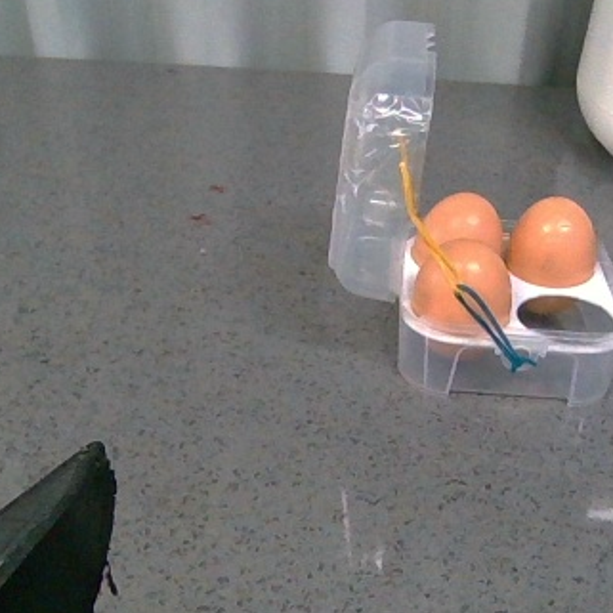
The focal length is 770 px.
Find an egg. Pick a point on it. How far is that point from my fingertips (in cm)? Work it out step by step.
Where the fingertips would meet: pixel (422, 472), depth ≈ 10.2 cm
Egg: pixel (554, 247), depth ≈ 34.5 cm
Ahead = object depth − fingertip depth = 34.5 − 10.2 = 24.3 cm
Right of the fingertips ≈ 8.1 cm
Down from the fingertips ≈ -5.0 cm
Straight-line distance = √(ahead² + right² + down²) = √(24.3² + 8.1² + (-5.0)²) = 26.1 cm
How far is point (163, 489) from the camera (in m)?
0.28
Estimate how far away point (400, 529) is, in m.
0.27
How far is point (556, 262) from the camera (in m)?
0.34
